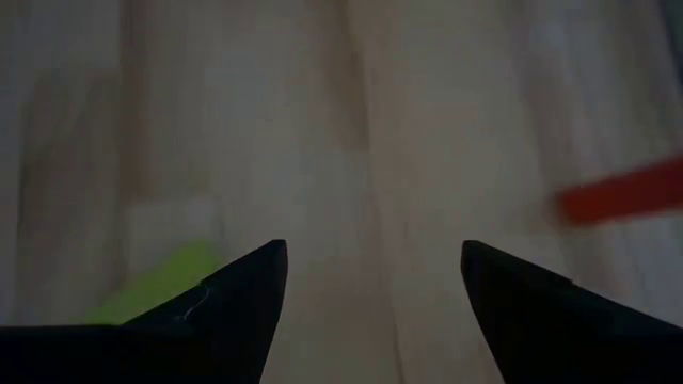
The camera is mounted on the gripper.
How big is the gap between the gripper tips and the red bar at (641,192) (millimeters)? 150
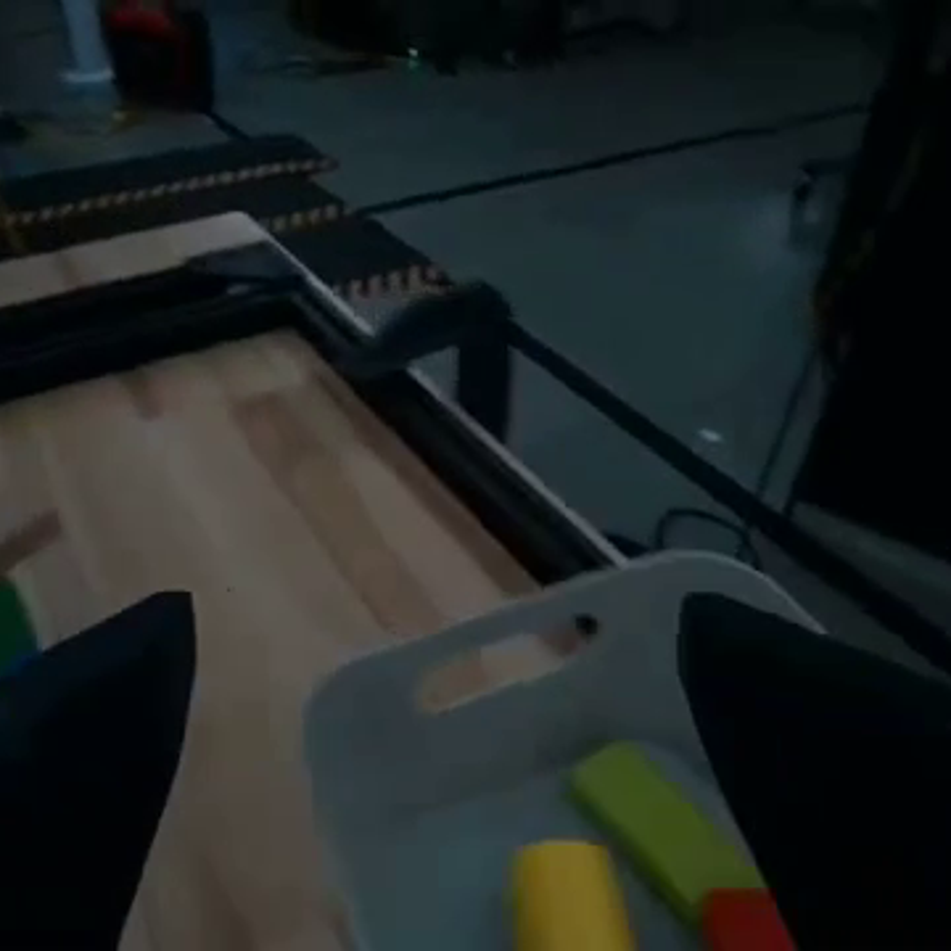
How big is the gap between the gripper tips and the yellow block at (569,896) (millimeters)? 141
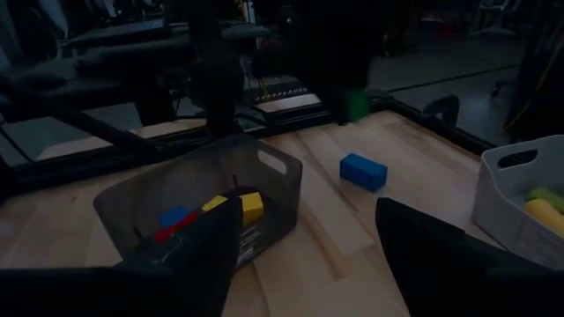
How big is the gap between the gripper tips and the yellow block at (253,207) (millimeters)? 232
